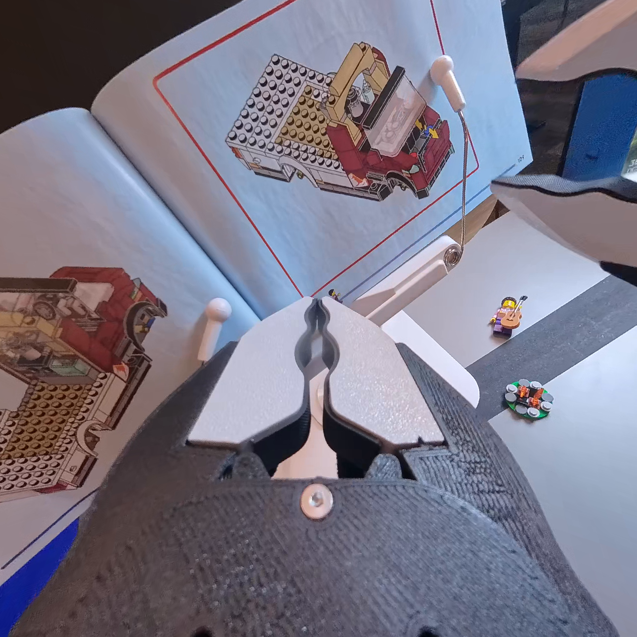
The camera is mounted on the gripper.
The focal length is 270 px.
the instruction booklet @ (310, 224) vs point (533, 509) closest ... Point (533, 509).
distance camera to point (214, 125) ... 98mm.
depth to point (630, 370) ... 215mm.
